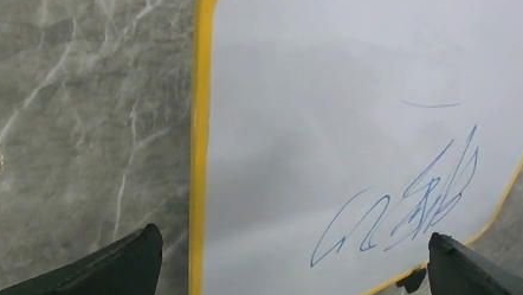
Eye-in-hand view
Only counting the approach direction, the whiteboard at pixel <378, 89> is forward of the fingertip plane by 12.5 cm.
In the photo, the whiteboard at pixel <378, 89> is found to the right of the gripper.
